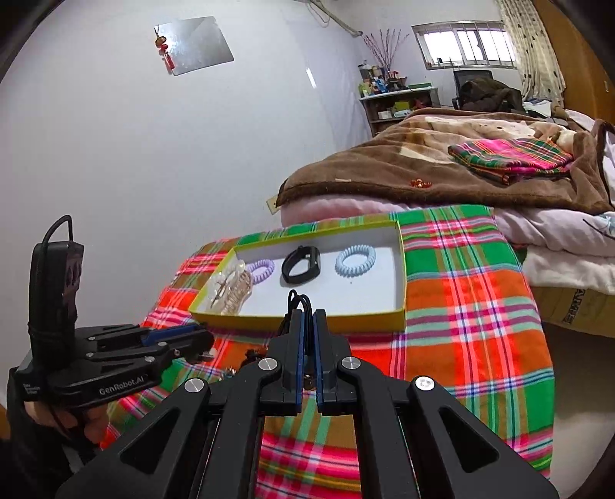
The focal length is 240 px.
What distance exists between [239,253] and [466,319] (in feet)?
1.178

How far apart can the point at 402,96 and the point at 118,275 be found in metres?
2.595

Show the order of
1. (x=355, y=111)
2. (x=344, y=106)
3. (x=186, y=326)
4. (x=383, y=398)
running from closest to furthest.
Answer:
(x=383, y=398) → (x=186, y=326) → (x=344, y=106) → (x=355, y=111)

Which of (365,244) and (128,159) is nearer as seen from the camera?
(365,244)

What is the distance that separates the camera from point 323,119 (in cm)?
157.0

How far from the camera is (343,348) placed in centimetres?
8.8

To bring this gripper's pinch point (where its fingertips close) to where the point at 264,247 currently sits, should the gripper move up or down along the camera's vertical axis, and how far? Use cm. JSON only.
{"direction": "up", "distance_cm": 5.3}

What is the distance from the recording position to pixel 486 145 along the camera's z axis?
0.523 m

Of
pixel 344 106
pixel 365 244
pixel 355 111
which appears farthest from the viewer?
pixel 355 111

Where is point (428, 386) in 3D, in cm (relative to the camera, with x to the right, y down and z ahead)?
(3.9, 4.1, 5.9)

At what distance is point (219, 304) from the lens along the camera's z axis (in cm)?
28.9

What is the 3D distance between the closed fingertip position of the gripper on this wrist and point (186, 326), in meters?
0.133

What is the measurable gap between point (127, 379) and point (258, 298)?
0.229 meters

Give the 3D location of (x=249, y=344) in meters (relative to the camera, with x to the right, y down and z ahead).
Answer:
(-0.066, 0.102, 0.260)

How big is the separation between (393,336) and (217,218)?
1.094 meters

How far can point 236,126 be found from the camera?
109.1cm

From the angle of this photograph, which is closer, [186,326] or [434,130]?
[186,326]

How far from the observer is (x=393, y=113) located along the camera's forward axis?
1898 mm

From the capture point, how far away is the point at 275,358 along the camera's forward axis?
78 millimetres

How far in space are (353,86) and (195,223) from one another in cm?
193.8

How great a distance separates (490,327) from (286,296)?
9.45 inches

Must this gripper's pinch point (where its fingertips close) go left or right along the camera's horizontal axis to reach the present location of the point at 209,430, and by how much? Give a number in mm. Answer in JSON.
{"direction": "left", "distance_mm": 31}

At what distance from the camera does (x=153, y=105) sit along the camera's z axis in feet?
2.425

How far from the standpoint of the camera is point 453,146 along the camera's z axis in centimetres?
56.6

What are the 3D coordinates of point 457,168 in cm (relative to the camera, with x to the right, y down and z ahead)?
(40.3, -23.7, 50.2)

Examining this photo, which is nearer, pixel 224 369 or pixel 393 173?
pixel 224 369

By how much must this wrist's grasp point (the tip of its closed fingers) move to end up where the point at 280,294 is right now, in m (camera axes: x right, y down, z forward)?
(-0.034, 0.013, 0.179)
